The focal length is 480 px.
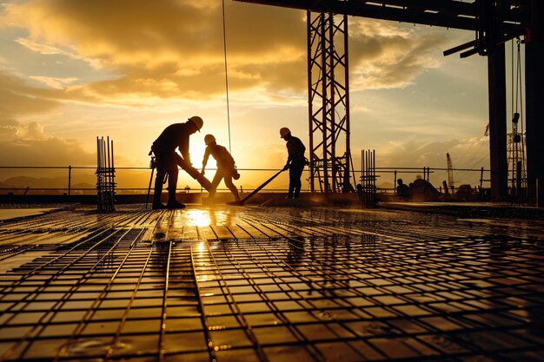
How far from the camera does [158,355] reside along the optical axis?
4.30ft

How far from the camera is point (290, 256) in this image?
3.19 m

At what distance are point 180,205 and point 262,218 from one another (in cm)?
277

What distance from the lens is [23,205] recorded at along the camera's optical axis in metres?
12.8

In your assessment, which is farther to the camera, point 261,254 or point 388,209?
point 388,209

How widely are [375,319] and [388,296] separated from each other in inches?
15.0

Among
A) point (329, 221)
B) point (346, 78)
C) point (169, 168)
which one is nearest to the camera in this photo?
point (329, 221)

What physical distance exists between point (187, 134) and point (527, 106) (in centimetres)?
1272

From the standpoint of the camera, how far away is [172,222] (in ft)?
19.4

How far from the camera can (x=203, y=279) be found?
2379 mm

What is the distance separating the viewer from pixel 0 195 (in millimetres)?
15898

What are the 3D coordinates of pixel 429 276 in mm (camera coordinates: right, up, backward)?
(811, -492, -2461)

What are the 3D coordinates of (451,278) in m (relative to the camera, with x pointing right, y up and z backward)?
(0.91, -0.49, -2.42)

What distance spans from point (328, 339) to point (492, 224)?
5.00 m

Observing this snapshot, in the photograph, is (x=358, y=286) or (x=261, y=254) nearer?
(x=358, y=286)

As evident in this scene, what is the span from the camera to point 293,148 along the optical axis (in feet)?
38.0

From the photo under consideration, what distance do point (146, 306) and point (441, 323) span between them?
1086mm

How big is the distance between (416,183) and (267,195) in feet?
26.5

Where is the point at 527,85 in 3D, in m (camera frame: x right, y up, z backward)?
(8.55, 3.19, -15.98)

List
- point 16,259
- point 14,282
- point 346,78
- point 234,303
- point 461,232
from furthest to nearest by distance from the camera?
1. point 346,78
2. point 461,232
3. point 16,259
4. point 14,282
5. point 234,303

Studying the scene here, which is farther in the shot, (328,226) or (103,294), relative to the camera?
(328,226)

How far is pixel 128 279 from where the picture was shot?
245cm

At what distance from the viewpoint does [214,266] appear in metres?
2.75
